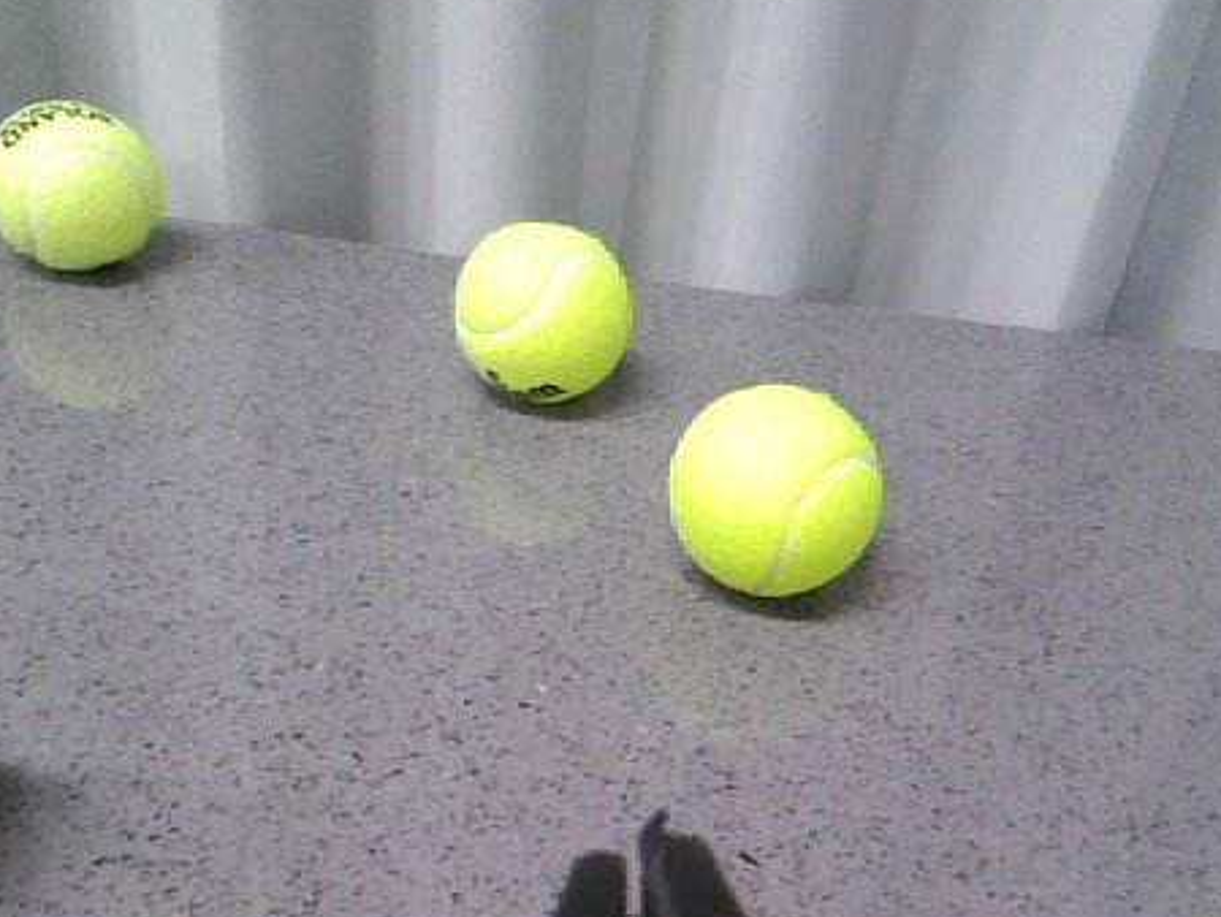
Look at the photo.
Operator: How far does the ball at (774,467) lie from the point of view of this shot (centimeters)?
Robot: 39.2 centimeters
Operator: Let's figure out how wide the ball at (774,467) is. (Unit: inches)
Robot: 2.5 inches
